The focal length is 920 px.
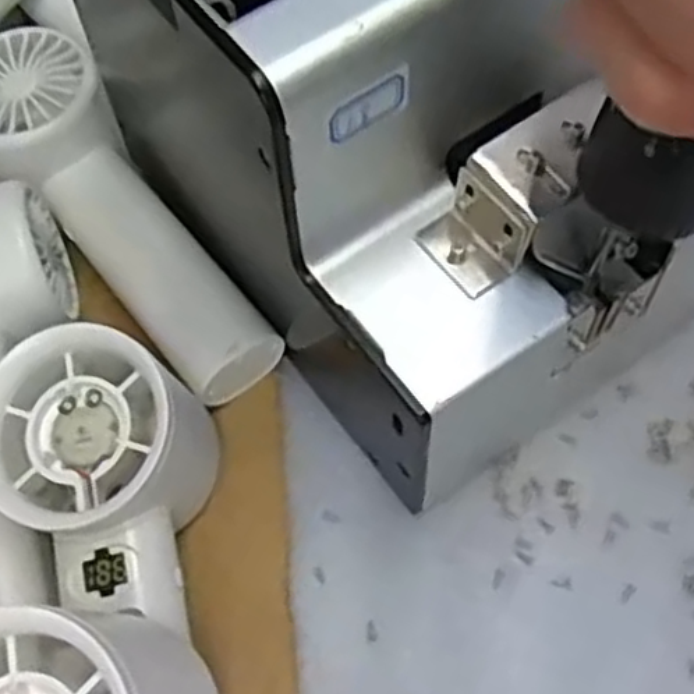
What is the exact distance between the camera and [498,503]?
0.29 meters

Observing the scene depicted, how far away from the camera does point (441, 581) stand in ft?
0.93

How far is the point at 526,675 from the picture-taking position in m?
0.27

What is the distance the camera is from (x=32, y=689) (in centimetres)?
19.3

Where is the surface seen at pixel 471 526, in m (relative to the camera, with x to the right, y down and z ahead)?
(0.039, 0.056, 0.291)

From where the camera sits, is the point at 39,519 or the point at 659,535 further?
the point at 659,535

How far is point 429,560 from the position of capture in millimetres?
286

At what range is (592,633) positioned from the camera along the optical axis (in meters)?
0.27

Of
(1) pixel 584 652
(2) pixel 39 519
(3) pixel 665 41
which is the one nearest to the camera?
(3) pixel 665 41

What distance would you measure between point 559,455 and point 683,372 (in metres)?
0.05

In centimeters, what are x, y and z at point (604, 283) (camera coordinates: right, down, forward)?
(7.0, -1.7, 25.1)

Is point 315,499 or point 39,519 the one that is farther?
point 315,499

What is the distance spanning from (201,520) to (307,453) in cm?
4.1

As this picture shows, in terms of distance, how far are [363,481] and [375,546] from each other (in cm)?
2.2

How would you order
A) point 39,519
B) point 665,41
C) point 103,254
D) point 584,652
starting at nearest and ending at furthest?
1. point 665,41
2. point 39,519
3. point 584,652
4. point 103,254

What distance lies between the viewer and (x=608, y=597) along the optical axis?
10.90 inches

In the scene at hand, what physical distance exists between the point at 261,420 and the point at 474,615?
92 mm

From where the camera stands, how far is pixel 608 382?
0.31 meters

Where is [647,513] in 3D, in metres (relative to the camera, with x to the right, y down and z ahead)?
(0.093, 0.052, 0.288)

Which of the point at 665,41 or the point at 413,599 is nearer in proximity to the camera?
the point at 665,41

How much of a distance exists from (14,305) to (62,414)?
0.06 meters

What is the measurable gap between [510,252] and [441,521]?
0.10 metres

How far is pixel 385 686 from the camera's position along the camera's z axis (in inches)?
10.55
